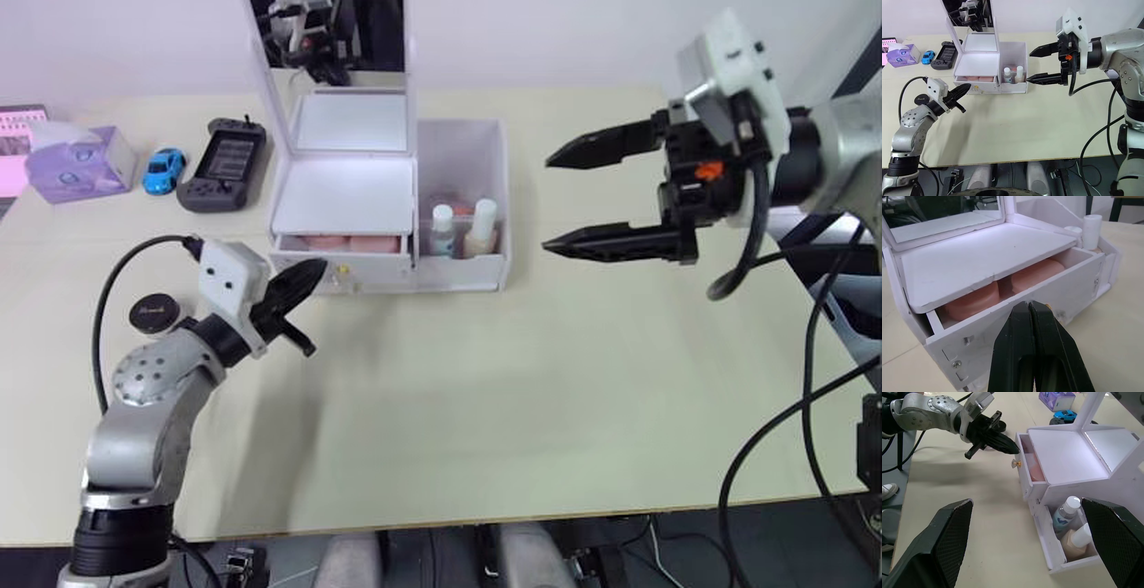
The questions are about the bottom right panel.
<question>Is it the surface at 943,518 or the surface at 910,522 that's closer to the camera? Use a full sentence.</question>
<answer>Checking the surface at 943,518 against the surface at 910,522, the one with less depth is the surface at 943,518.</answer>
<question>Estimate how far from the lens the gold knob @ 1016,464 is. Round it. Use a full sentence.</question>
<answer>The camera sees the gold knob @ 1016,464 at a depth of 33 cm.</answer>
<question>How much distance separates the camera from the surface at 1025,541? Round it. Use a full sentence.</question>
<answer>The surface at 1025,541 has a depth from the camera of 33 cm.</answer>
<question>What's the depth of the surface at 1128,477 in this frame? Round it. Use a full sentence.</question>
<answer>In camera coordinates, the surface at 1128,477 has a depth of 28 cm.</answer>
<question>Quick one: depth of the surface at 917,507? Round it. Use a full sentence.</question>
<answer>From the look of it, the surface at 917,507 is 34 cm from the camera.</answer>
